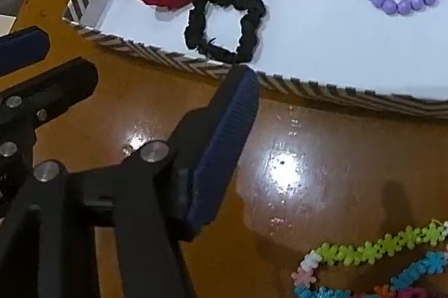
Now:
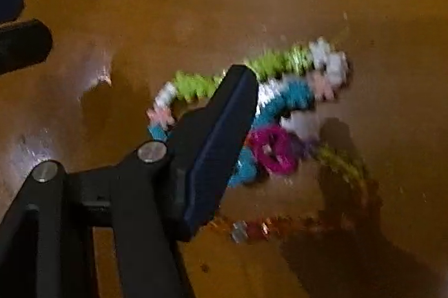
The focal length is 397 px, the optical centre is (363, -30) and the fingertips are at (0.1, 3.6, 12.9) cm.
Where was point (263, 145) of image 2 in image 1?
out of view
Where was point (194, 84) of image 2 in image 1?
[339, 253]
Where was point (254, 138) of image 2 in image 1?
[396, 296]
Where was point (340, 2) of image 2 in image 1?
out of view
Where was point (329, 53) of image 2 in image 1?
out of view
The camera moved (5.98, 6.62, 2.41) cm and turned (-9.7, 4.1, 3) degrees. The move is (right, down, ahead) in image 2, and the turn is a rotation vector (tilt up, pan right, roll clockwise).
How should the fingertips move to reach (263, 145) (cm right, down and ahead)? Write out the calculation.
In image 1: out of view, so can't triangulate
Depth by eye ≈ 14.9 cm
Right of the camera ≈ -4.1 cm
Down from the camera ≈ 7.3 cm
From the fingertips = (right, down, depth) - fingertips = (-4.1, 7.3, 14.9) - (0.1, 3.6, 12.9) = (-4.2, 3.7, 2.0) cm
Is that point where the fingertips would close? no
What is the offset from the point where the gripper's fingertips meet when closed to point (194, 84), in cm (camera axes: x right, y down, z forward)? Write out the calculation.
In image 1: (339, 253)
Lens distortion: too large to triangulate
Depth by eye ≈ 16.4 cm
Right of the camera ≈ -7.7 cm
Down from the camera ≈ 5.2 cm
From the fingertips = (right, down, depth) - fingertips = (-7.7, 5.2, 16.4) - (0.1, 3.6, 12.9) = (-7.8, 1.6, 3.5) cm
Is that point where the fingertips would close? no
